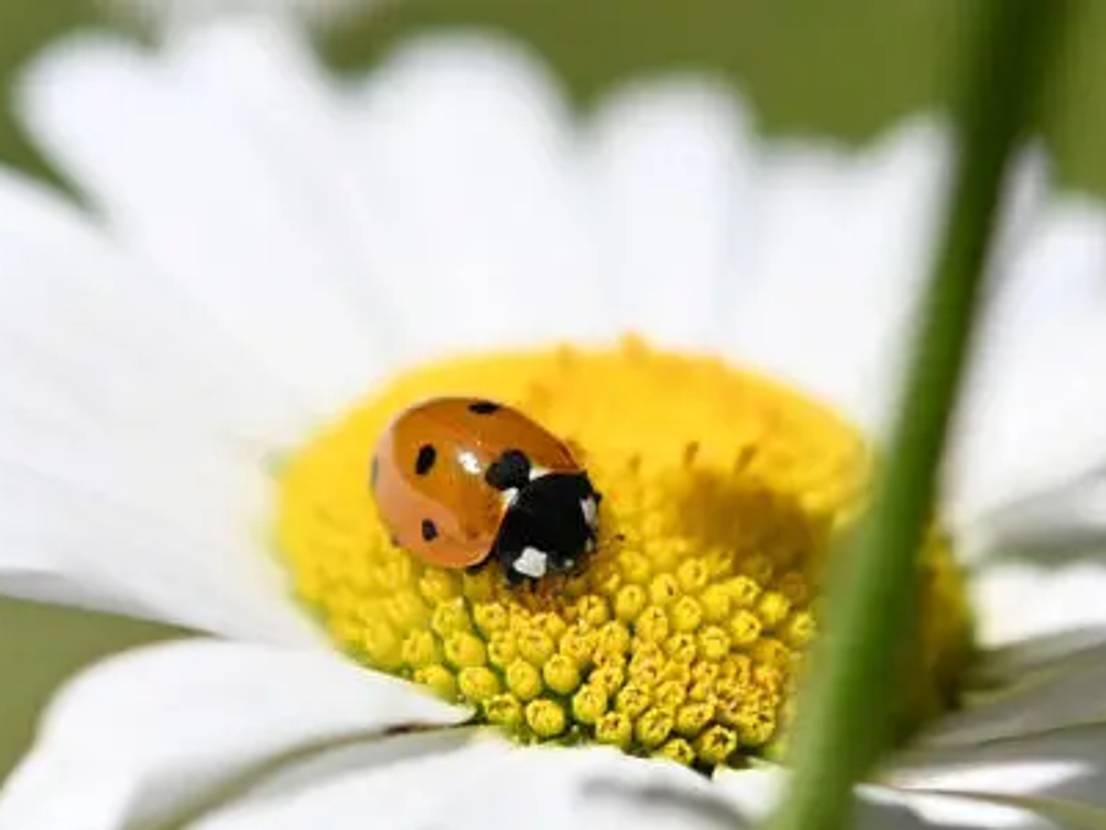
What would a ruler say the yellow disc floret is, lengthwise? 21 millimeters
